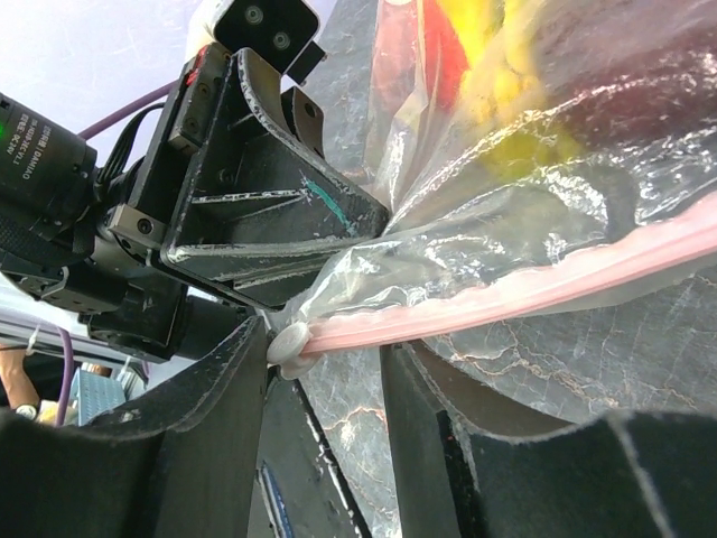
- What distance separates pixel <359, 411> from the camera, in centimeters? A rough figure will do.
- 31 centimeters.
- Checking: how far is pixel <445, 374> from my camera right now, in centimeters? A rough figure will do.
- That's 10 centimeters.
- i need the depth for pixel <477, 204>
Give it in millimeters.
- Roughly 128 millimeters from the viewpoint.
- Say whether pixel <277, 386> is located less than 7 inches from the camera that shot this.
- No.
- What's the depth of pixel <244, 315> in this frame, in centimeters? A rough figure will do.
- Depth: 49 centimeters.
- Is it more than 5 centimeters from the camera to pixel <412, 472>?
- Yes.
